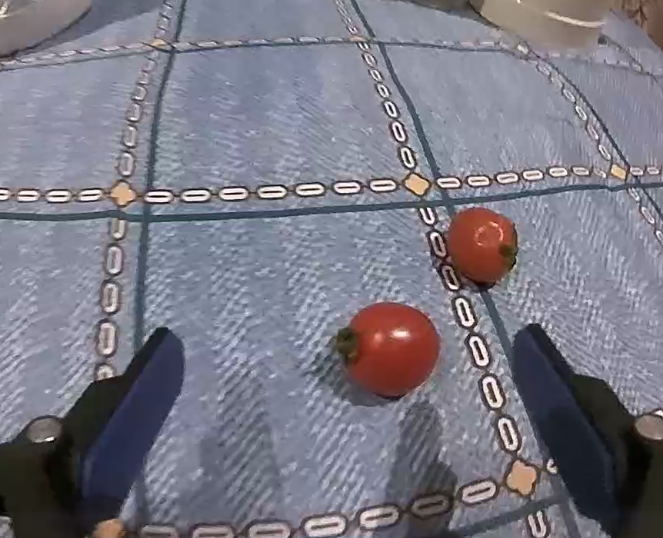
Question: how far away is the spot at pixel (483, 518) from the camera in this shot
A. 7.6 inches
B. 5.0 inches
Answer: B

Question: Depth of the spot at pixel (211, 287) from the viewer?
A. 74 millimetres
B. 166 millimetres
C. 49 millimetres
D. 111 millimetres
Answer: B

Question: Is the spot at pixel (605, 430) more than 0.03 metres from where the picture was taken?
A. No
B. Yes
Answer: B

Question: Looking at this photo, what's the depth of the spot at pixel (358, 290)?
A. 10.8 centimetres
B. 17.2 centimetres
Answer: B

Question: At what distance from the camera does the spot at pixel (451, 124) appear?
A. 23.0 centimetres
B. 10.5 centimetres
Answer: A

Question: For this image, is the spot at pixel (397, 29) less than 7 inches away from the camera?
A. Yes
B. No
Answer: B

